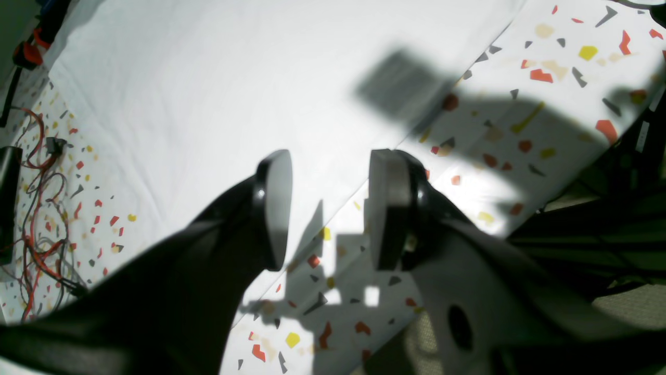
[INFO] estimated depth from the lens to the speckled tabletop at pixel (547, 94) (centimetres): 19.3
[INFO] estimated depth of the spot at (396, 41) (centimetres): 23.7
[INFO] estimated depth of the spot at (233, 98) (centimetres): 29.2
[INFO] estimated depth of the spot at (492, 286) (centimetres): 5.9
